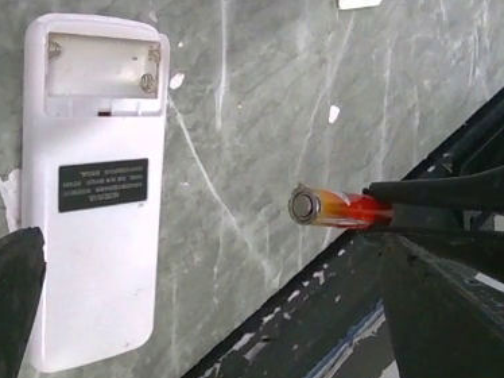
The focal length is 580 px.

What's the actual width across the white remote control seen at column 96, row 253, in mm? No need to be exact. 54 mm
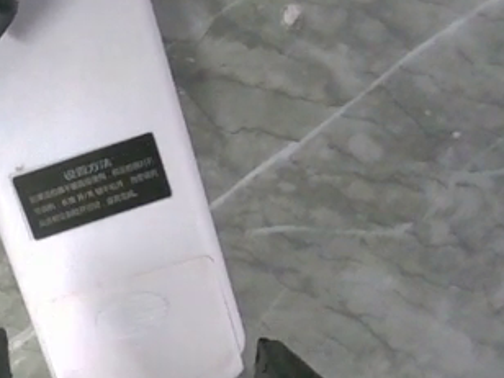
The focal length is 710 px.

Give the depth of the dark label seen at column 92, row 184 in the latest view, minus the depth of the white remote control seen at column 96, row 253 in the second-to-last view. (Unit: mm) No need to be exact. -42 mm
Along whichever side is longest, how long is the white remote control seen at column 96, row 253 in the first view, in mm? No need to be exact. 133 mm
